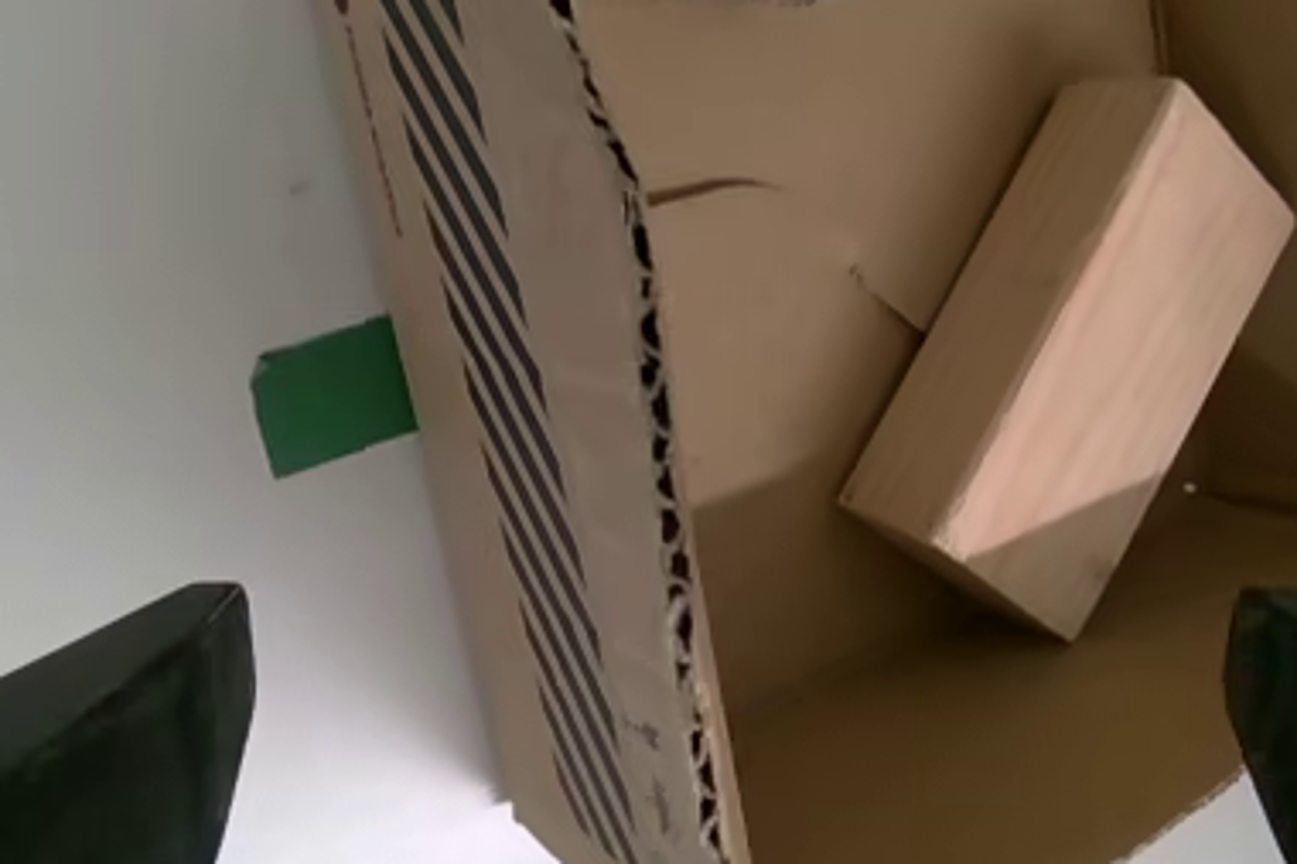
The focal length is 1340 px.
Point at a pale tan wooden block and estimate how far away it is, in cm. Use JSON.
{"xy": [1042, 411], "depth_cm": 30.9}
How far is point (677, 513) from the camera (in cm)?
11.1
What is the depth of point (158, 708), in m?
0.087
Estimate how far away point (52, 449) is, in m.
0.253
